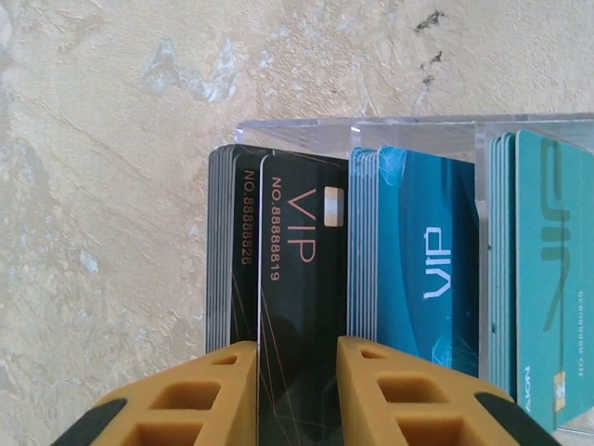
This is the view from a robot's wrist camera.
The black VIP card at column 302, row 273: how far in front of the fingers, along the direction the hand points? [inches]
0.3 inches

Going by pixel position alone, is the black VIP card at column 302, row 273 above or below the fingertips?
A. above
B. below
A

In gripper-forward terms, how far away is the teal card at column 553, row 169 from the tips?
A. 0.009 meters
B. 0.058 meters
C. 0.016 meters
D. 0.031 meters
D

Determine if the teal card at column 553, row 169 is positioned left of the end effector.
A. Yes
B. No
B

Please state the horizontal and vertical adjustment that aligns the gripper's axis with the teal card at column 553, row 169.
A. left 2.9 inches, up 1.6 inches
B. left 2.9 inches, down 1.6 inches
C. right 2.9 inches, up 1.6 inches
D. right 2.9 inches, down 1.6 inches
C

